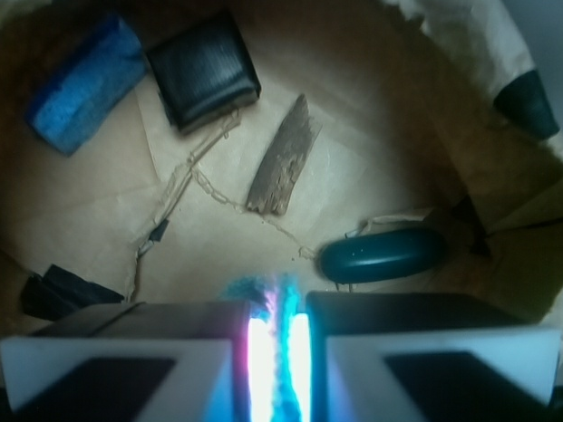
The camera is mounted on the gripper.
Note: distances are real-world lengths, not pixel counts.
The spot at pixel (507, 209) lies at a distance from the spot at pixel (35, 287) of about 9.1 inches.
The segment joining the spot at pixel (101, 261) and the spot at pixel (109, 145) has a length of 2.6 inches.
From the viewpoint of this photo, the spot at pixel (109, 145) is 6.3 inches away.
Of the spot at pixel (101, 261) and the spot at pixel (507, 209), the more distant from the viewpoint is the spot at pixel (101, 261).
Between the spot at pixel (93, 45) and the spot at pixel (332, 11), the distance is 4.5 inches.
From the viewpoint of this photo, the spot at pixel (93, 45) is 5.1 inches away.
The camera is separated from the spot at pixel (451, 80) by 4.4 inches.
